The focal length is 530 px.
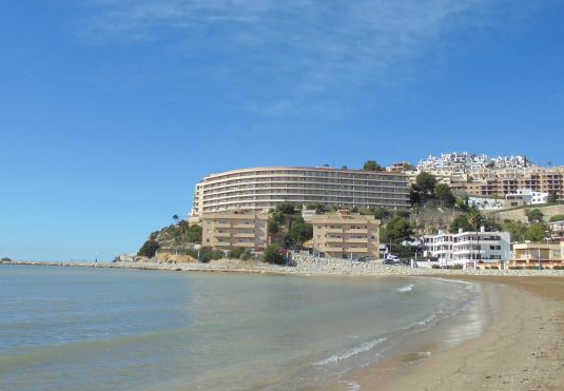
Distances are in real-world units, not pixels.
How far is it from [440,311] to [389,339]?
10.4 meters

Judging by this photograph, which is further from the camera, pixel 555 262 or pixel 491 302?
pixel 555 262

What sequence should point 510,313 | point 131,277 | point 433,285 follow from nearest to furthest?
point 510,313, point 433,285, point 131,277

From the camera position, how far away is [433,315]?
23.7 metres

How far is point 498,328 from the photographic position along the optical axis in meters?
17.5

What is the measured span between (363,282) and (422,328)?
44.5m

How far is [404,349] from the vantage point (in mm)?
14336

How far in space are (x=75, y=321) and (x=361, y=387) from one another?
1548 centimetres

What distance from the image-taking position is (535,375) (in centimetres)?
938

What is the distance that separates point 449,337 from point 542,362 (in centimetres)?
567

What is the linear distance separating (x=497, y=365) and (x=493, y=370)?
605 mm

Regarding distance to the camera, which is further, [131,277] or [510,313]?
[131,277]

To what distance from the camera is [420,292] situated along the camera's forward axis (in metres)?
41.7

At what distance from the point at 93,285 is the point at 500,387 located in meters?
51.3

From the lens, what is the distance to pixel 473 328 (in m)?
18.2

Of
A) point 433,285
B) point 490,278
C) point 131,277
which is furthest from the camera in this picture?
point 131,277

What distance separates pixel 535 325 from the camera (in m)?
17.5

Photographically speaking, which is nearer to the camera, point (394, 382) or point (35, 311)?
point (394, 382)

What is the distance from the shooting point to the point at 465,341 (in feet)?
49.1

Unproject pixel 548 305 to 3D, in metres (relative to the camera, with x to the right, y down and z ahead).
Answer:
(12.60, 5.19, 25.16)

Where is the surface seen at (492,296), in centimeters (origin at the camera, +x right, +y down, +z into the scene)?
(1337, 642, 3372)

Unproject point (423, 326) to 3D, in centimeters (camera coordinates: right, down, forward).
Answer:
(525, 486, 1972)

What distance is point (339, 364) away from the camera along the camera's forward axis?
1234 cm
